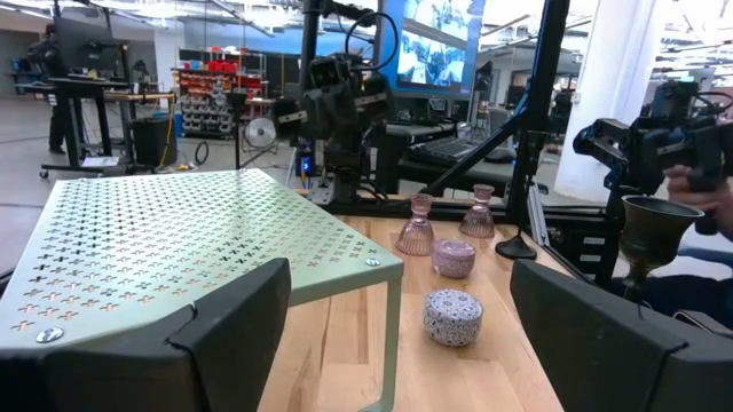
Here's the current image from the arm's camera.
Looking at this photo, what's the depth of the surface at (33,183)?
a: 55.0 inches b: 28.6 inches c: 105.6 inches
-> c: 105.6 inches
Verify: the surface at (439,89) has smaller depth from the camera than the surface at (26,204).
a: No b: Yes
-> b: Yes
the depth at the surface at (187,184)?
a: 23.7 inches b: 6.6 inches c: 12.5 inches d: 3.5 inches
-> c: 12.5 inches
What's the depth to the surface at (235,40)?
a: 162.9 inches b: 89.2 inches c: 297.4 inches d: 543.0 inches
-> a: 162.9 inches
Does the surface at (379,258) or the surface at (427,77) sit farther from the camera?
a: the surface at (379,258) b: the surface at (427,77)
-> b: the surface at (427,77)
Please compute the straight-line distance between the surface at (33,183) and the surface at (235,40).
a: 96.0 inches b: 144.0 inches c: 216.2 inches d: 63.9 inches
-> a: 96.0 inches
